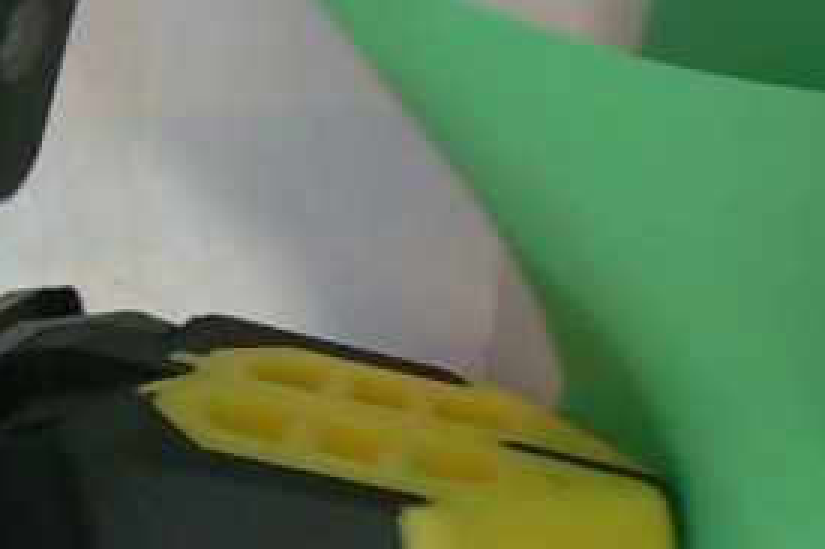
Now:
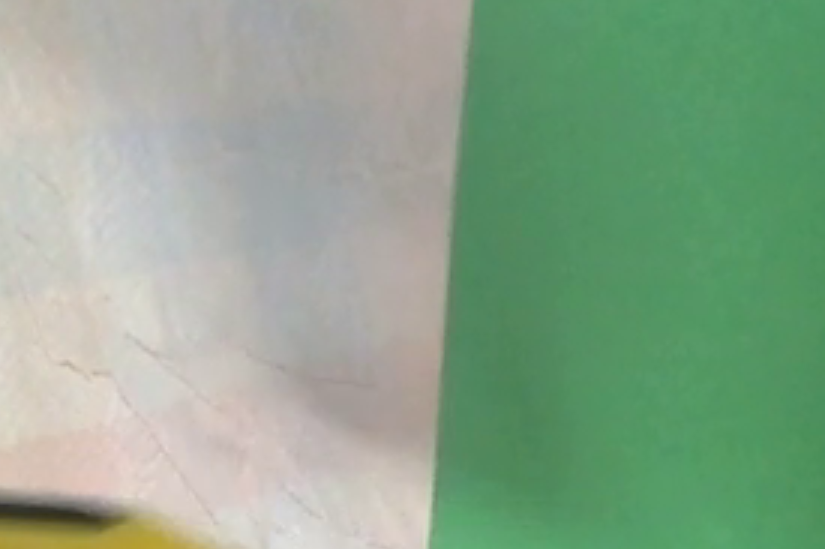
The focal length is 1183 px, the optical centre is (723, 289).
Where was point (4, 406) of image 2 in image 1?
hidden
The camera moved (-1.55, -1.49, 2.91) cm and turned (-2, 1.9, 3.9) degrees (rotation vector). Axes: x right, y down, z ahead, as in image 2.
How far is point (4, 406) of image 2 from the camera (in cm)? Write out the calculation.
In image 1: hidden, so can't triangulate
Estimated depth ≈ 29.0 cm
